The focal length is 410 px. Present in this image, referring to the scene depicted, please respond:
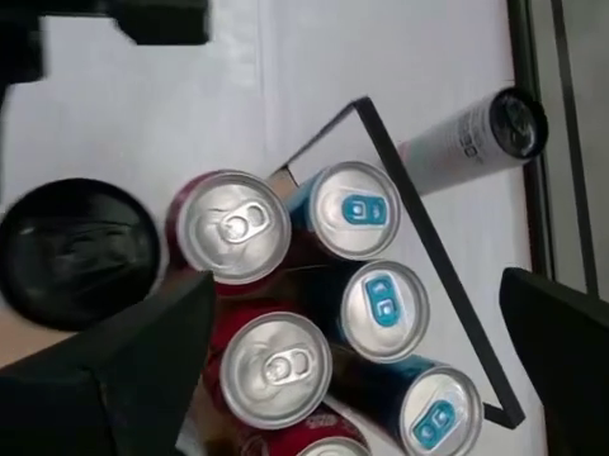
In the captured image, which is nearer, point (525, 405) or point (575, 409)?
point (575, 409)

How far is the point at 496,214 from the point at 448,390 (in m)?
0.31

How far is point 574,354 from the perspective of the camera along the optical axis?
0.08 meters

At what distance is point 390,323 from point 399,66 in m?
0.34

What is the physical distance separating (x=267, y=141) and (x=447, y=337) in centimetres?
26.8

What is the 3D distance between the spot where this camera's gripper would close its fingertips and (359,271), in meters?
0.10

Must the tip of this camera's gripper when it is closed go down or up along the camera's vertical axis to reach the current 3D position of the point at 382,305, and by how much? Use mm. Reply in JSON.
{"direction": "down", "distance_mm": 21}

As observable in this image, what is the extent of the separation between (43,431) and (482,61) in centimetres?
55.4

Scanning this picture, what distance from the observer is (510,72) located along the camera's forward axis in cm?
50.5

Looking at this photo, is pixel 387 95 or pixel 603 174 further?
pixel 603 174

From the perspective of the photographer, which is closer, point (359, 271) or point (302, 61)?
point (359, 271)

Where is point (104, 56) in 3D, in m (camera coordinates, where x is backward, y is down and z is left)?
(-0.352, -0.144, 0.168)

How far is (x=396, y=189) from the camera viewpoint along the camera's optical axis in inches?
8.63

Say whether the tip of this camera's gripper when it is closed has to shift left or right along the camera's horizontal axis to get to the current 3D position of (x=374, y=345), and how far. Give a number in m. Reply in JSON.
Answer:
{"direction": "right", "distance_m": 0.021}

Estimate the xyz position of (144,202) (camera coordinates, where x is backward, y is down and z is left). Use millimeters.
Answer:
(-347, -21, 132)

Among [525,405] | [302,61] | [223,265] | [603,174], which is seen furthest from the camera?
[603,174]

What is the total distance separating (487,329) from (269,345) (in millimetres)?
331

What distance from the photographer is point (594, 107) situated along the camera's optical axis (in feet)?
5.96

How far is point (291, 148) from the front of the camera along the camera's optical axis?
39.5 centimetres

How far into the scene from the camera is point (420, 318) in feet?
0.71

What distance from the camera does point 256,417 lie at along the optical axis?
192mm

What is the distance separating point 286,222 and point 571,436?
14.9cm

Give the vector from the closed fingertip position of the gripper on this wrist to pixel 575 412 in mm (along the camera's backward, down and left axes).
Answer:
(27, 19, -41)

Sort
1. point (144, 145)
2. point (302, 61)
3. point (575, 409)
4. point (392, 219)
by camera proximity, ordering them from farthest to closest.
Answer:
1. point (302, 61)
2. point (144, 145)
3. point (392, 219)
4. point (575, 409)

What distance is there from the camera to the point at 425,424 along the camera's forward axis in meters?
0.21

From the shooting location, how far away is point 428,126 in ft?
1.48

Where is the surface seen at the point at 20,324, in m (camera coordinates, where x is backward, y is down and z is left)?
(-0.271, 0.062, 0.182)
